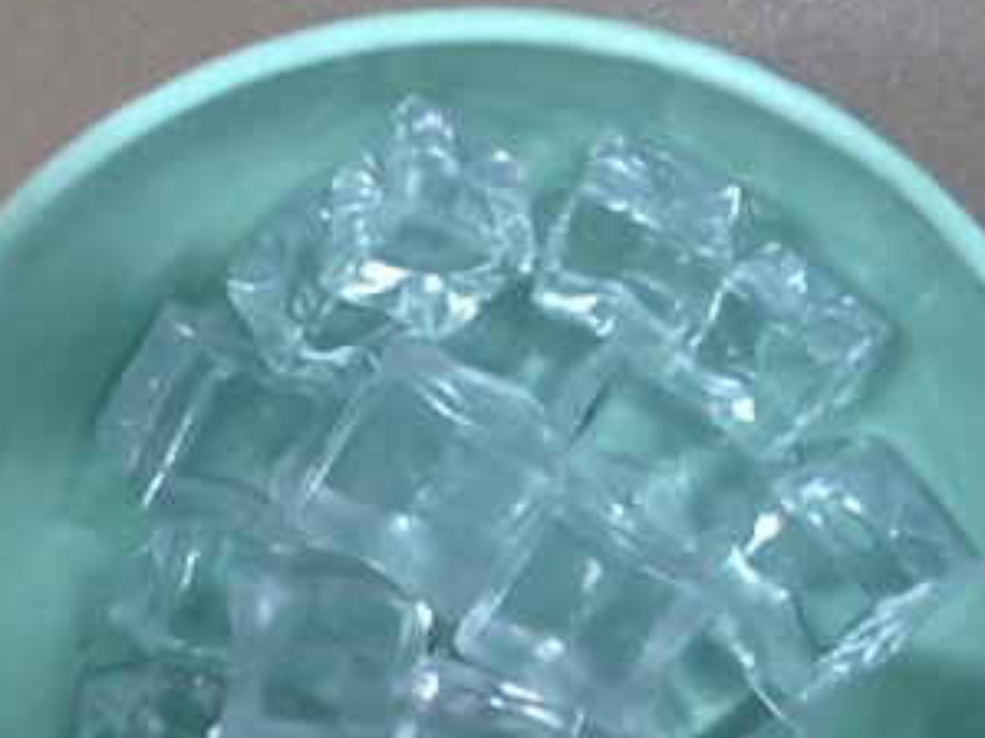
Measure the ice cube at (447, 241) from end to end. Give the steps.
Actual size ~ 2.3 cm
Opposite edges: (341, 172), (509, 281)
Apparent size = sqrt((509 - 341)**2 + (281 - 172)**2) = 200 px
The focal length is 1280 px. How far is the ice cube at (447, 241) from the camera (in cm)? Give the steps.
Distance from the camera = focal length * actual size / apparent size = 1280 * 2.3 / 200 = 14.7 cm
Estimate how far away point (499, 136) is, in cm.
14.0
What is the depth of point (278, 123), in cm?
13.2
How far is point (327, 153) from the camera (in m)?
0.142
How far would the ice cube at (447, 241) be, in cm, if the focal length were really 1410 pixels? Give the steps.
Distance from the camera = focal length * actual size / apparent size = 1410 * 2.3 / 200 = 16.2 cm
